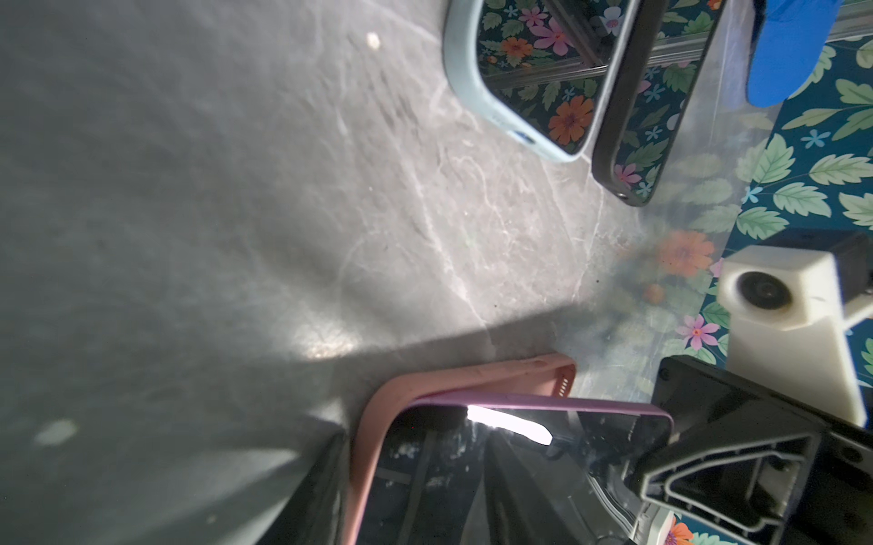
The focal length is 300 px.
Before grasping the phone @ (498, 468), does the gripper need to go left?
Answer: no
How far off is the phone @ (498, 468) from whoever took this picture? Roughly is fine.
Answer: 3 inches
